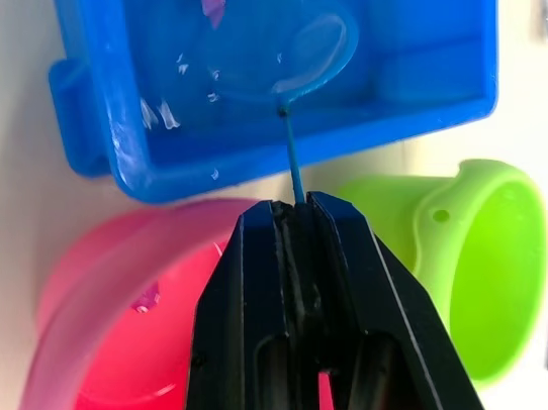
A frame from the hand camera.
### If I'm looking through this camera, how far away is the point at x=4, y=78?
5.5 in from the camera.

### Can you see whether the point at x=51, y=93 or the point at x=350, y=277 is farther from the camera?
The point at x=51, y=93 is more distant.

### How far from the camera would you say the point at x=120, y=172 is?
I'd say 4.3 in.

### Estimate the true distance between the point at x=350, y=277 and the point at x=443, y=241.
Roughly 5.1 in.

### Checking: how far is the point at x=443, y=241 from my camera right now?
6.9 in, roughly.

